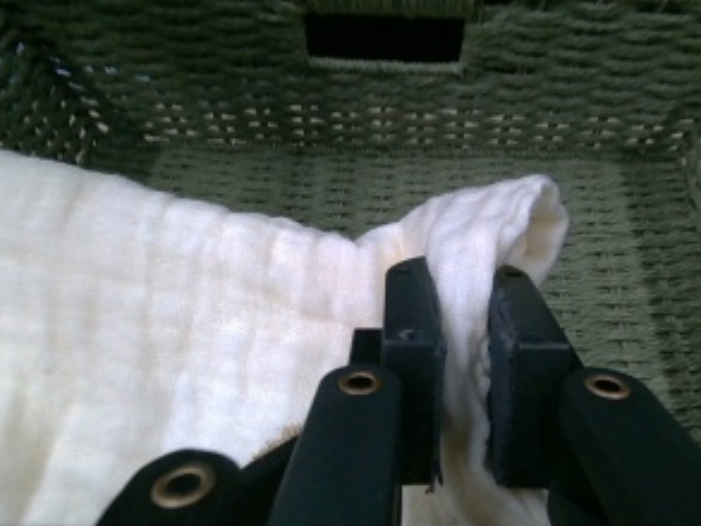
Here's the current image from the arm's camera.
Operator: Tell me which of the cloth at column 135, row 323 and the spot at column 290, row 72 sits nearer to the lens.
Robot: The cloth at column 135, row 323
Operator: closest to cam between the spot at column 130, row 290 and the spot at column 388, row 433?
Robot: The spot at column 388, row 433
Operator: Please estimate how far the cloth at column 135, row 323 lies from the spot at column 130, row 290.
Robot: Roughly 0.6cm
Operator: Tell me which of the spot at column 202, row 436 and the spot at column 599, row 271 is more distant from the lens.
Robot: The spot at column 599, row 271
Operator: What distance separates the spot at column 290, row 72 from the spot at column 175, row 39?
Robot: Roughly 6.0cm
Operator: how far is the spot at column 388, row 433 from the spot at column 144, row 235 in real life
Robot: Roughly 5.8cm
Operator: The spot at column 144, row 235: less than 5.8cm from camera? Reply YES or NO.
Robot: NO
